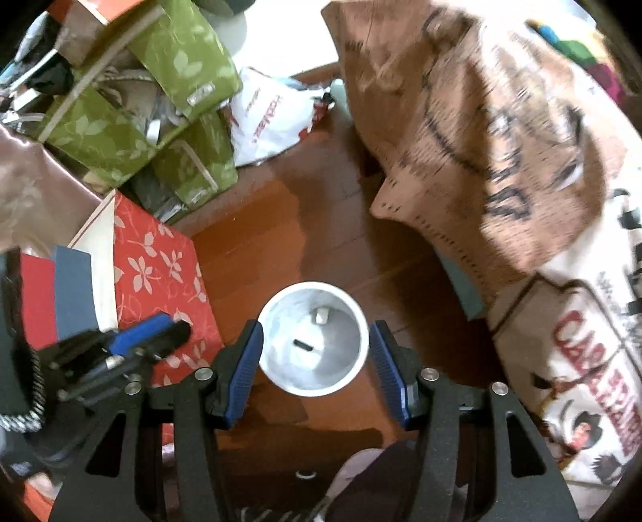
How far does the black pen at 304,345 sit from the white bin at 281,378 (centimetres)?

15.5 centimetres

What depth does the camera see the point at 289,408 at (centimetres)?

52.0 centimetres

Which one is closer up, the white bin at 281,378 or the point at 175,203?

the white bin at 281,378

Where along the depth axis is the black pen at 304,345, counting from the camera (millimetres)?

541 millimetres

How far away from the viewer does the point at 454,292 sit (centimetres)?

51.8 centimetres

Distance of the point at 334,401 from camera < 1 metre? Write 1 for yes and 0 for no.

1

